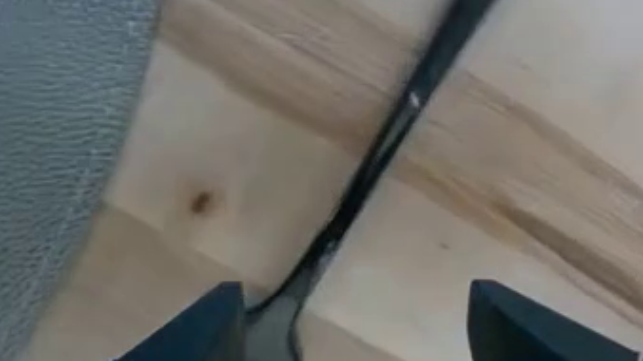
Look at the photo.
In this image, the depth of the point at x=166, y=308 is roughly 13cm.
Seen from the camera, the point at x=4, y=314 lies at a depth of 12cm.
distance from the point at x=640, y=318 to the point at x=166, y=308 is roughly 10cm
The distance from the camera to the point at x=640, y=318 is 14cm.
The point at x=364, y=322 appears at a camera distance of 13cm.
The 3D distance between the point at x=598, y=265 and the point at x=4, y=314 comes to 12cm.
